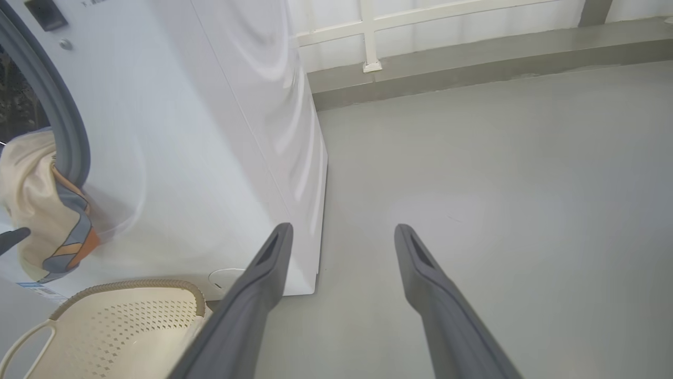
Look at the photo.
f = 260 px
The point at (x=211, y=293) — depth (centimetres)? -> 46cm.
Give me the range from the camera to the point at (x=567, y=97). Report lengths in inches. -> 30in.
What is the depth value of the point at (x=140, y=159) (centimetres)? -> 25cm.
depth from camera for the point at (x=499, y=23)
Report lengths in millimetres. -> 970mm.
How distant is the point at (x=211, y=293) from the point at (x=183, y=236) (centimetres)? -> 17cm.
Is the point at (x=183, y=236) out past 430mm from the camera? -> Nope.
